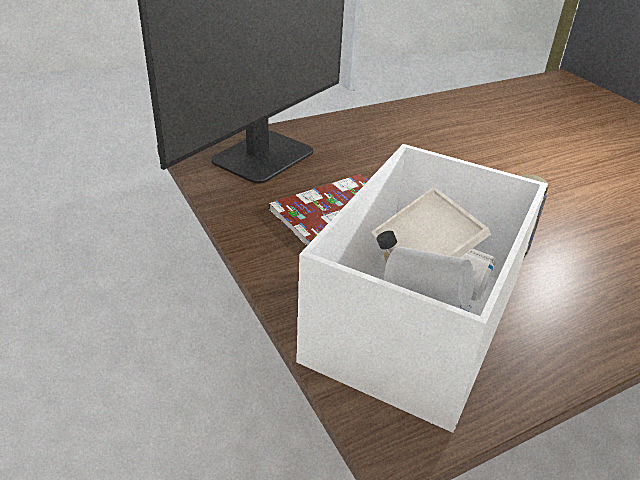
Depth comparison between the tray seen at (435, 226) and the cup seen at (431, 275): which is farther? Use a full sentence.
Between the cup seen at (431, 275) and the tray seen at (435, 226), the one that lies farther from the camera is the tray.
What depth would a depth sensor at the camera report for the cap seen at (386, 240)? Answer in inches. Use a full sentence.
Looking through the camera, the cap seen at (386, 240) is about 35.9 in away.
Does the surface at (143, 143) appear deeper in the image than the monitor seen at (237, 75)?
Yep
